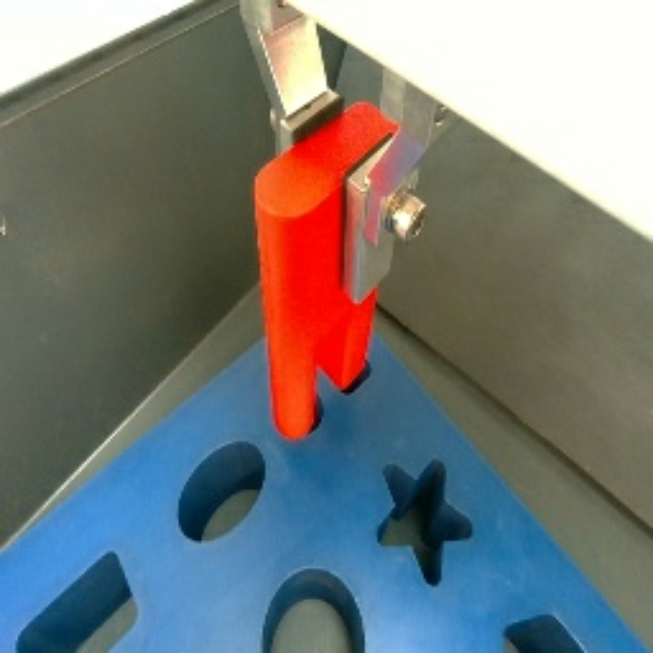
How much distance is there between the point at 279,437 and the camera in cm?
20.8

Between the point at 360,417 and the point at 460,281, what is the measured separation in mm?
118

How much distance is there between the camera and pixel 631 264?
23.3cm

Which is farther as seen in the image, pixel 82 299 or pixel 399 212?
pixel 82 299

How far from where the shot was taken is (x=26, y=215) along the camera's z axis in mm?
196

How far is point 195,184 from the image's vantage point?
26.2 cm

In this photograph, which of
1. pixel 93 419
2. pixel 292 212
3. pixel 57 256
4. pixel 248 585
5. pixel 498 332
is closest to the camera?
pixel 292 212

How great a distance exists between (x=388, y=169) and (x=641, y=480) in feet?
0.77

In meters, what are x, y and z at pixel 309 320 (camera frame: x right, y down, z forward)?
(-0.003, -0.002, 0.142)

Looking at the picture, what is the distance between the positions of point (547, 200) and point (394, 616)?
0.21m

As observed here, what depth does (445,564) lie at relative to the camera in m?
0.18

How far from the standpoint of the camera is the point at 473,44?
0.219ft

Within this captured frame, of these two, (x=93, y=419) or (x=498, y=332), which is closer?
(x=93, y=419)

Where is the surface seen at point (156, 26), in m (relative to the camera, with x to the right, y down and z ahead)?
(-0.090, -0.126, 0.220)

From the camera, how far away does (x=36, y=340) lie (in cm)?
21.3

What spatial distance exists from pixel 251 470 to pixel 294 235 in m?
0.14

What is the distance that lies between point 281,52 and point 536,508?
241mm

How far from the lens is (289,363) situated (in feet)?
0.51

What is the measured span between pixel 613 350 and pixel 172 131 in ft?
0.94

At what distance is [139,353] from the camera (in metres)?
0.26

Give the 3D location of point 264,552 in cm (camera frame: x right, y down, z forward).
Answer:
(-2.5, 7.7, 18.1)

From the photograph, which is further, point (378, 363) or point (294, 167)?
point (378, 363)

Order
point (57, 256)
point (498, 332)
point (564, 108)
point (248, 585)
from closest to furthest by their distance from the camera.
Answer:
point (564, 108) → point (248, 585) → point (57, 256) → point (498, 332)
